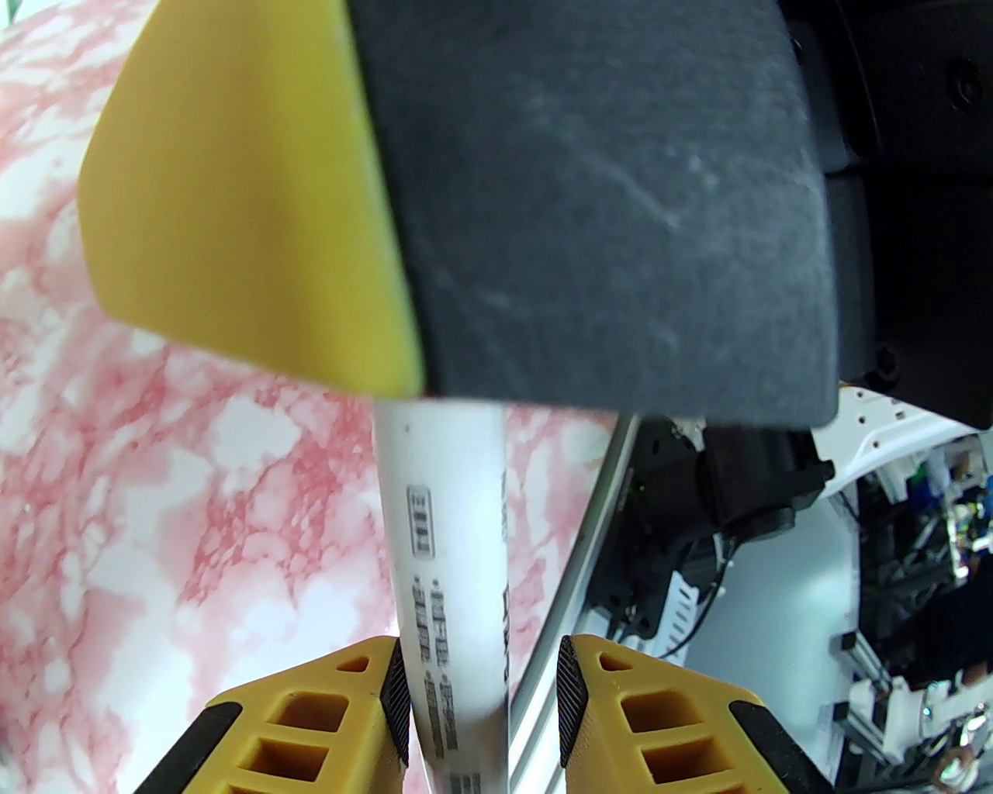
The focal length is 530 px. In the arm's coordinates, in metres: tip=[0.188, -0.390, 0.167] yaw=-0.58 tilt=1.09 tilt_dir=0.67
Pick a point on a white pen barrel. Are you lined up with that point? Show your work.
White pen barrel: pixel (454, 560)
Where the gripper would land if it went straight down: (275, 647)
Gap right in the picture ≈ -0.020 m (measured parallel to the ground, though from here the point appears right of the landing spot)
Gap up in the picture ≈ 0.007 m
Picture right, in the arm's axes = (cos(yaw), sin(yaw)) = (cos(-0.58), sin(-0.58)) = (0.836, -0.548)
Picture up, in the arm's axes = (-sin(yaw), cos(yaw)) = (0.548, 0.836)
Move = gap right × picture right + gap up × picture up = -0.020 × (0.836, -0.548) + 0.007 × (0.548, 0.836) = (-0.013, 0.017) m
Target = tip + move = (0.188, -0.390) + (-0.013, 0.017) = (0.175, -0.373) m
Distance to move = √((-0.013)² + 0.017²) = 0.021 m
Lined up (within 0.02 m)? 0.021 ≥ 0.02, so no
